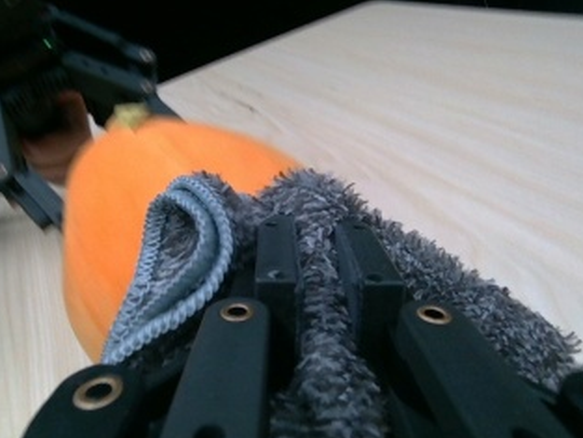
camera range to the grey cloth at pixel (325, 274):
9 centimetres
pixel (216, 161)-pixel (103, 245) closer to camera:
pixel (103, 245)
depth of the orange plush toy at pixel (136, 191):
13 centimetres
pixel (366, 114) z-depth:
36 centimetres
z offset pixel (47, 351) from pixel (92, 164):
7 centimetres
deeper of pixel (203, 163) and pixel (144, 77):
pixel (144, 77)
